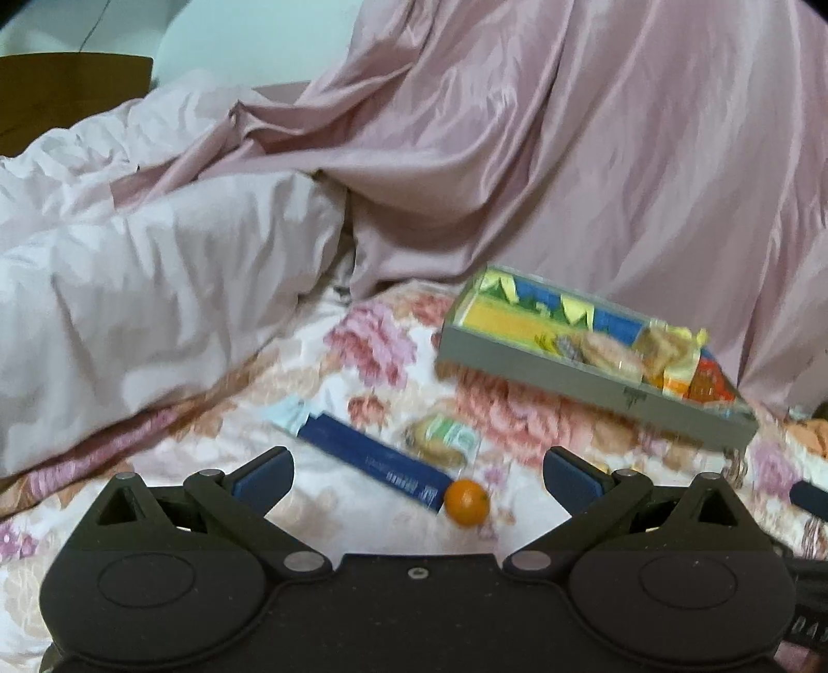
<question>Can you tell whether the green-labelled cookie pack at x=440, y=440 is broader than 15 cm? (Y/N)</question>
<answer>N</answer>
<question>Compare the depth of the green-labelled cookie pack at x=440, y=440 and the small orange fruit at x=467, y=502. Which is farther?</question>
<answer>green-labelled cookie pack</answer>
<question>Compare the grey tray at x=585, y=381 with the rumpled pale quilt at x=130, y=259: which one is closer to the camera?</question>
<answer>rumpled pale quilt</answer>
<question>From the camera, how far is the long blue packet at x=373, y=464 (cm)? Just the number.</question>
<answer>28.8</answer>
